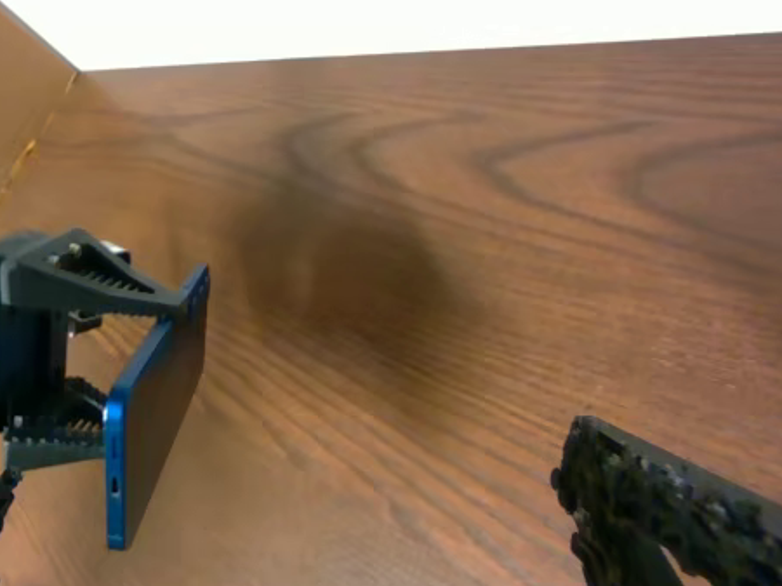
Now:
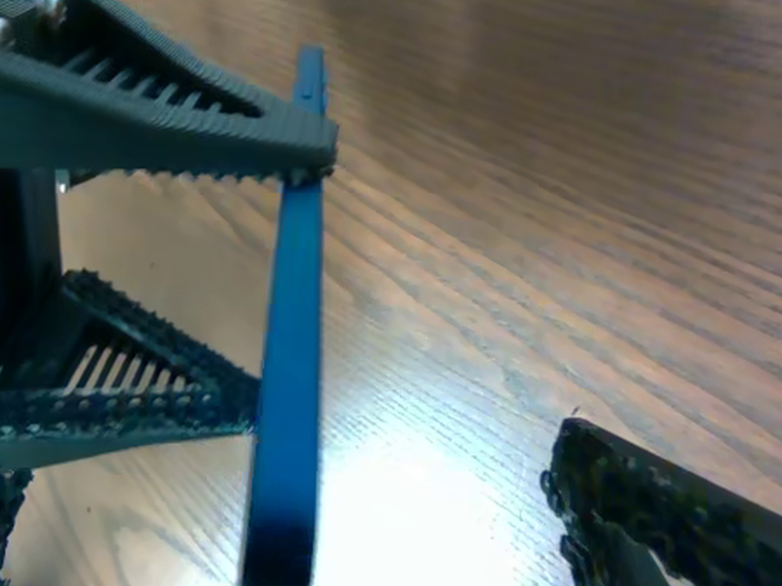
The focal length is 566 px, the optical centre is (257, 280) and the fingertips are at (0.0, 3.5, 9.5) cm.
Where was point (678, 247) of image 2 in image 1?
[492, 405]
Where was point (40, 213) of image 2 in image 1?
[58, 343]
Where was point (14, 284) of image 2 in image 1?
[40, 378]
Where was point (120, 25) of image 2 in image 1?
[104, 257]
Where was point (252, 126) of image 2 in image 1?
[149, 296]
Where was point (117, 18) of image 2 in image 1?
[103, 254]
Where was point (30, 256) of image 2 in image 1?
[50, 363]
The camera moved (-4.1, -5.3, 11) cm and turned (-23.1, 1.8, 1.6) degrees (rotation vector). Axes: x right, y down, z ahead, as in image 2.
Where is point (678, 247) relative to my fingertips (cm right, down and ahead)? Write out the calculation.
In image 1: (492, 405)
Lens distortion: small
Corrected for the turn = (492, 405) rotated by (23.1, -1.8, -1.6) degrees = (470, 167)
Shift in x = 470 - 678 = -208 px
Pixels from centre = 470 - 257 = 213 px
Depth = (focal length × move right - pixels from centre × move ahead) / shift = (566 × (-4.1) - 213 × 11) / (-208) = (-2320.6 - 2343) / (-208) = -4663.6 / (-208) = 22.4 cm
Right of the camera ≈ 16.9 cm
Down from the camera ≈ -1.3 cm
From the fingertips = (right, down, depth) - fingertips = (16.9, -1.3, 22.4) - (0.0, 3.5, 9.5) = (16.9, -4.8, 12.9) cm
Between the fingers? no
